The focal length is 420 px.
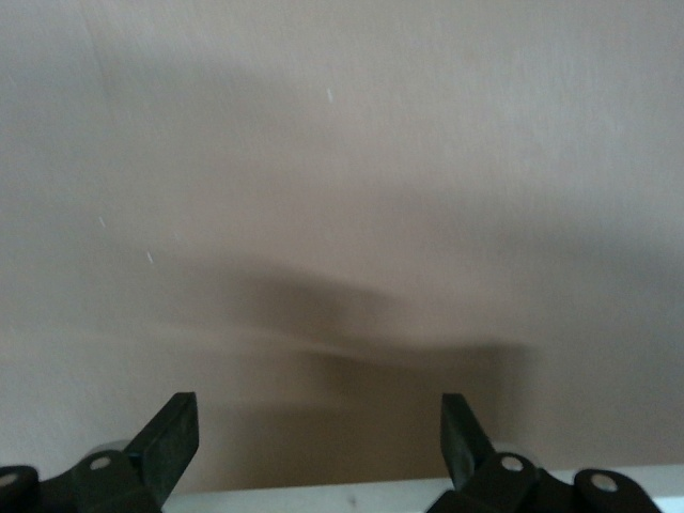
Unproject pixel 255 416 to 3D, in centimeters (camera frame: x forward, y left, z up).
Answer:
(22.5, 4.9, -8.5)

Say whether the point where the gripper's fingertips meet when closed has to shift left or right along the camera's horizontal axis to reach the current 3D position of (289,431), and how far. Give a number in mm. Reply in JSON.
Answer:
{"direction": "left", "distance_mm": 21}

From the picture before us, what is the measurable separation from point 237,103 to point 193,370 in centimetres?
13.4

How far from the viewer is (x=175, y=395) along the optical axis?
144mm

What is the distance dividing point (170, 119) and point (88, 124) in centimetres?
3.5

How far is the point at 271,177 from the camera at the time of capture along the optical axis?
180 mm

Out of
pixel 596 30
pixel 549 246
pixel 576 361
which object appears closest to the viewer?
pixel 596 30

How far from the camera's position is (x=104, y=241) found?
18.9cm

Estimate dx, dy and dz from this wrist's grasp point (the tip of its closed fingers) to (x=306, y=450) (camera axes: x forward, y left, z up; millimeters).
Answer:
(69, 12, -45)

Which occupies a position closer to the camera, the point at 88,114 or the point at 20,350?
the point at 88,114

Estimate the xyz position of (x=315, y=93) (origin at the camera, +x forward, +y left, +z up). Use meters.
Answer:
(0.167, 0.012, 0.068)

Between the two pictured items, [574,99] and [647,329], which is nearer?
[574,99]

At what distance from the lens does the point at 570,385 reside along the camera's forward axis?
21.8cm

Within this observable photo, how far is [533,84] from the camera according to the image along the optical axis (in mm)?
167

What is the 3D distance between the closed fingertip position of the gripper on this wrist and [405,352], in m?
0.064

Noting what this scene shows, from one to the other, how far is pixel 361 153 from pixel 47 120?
13.1 cm

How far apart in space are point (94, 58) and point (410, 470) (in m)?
0.256

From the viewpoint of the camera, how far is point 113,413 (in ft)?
0.733

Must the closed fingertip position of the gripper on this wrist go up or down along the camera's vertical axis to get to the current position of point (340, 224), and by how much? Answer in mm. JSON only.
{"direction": "up", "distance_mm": 79}

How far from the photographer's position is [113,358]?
21.1cm

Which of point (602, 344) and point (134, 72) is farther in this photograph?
point (602, 344)

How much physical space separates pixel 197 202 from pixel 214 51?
0.203ft

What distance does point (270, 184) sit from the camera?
180 millimetres

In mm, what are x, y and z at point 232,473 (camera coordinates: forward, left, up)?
(239, 66, -124)

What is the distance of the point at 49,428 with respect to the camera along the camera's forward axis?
0.227m

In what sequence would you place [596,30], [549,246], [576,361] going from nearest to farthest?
[596,30] → [549,246] → [576,361]

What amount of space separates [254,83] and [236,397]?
15.5 cm
